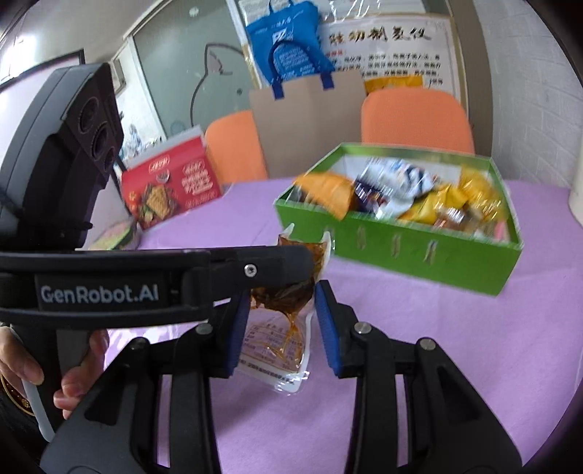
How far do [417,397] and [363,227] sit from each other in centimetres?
17.4

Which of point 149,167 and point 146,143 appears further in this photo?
point 146,143

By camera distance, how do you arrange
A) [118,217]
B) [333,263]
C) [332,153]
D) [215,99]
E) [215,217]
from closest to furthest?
1. [333,263]
2. [332,153]
3. [215,217]
4. [118,217]
5. [215,99]

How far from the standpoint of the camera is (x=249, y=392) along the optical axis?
155mm

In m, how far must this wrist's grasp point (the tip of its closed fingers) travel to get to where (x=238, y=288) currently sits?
0.056

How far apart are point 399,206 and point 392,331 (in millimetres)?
118

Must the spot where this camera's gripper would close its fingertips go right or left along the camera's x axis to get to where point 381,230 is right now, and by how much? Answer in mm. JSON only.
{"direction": "right", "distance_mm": 92}

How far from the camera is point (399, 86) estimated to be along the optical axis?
2.221ft

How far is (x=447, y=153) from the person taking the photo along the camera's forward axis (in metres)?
0.265

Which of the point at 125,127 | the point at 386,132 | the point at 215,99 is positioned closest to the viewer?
the point at 386,132

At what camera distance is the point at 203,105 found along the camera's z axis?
1125mm

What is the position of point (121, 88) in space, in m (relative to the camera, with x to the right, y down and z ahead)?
(-1.309, -1.149, 1.206)

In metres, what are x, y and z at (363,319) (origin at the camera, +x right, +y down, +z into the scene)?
(0.076, 0.084, 0.186)

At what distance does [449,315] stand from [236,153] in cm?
93.7

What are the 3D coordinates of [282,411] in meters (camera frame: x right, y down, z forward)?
(0.001, 0.146, 0.135)

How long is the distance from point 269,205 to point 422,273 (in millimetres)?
283

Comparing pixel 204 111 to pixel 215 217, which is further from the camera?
pixel 204 111

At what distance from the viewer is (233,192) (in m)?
0.502

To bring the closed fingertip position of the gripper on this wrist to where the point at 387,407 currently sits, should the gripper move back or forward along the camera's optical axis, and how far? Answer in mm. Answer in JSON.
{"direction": "back", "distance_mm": 91}

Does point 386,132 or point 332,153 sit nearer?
point 332,153

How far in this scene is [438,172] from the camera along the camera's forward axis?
29.2 cm

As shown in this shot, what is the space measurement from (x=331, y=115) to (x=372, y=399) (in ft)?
2.544

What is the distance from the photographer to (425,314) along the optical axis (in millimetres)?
166

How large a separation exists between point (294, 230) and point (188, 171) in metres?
0.310

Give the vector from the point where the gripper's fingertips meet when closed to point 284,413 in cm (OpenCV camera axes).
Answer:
(0.1, 11.0, 0.5)

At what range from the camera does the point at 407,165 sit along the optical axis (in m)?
0.213

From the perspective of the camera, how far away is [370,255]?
0.224 meters
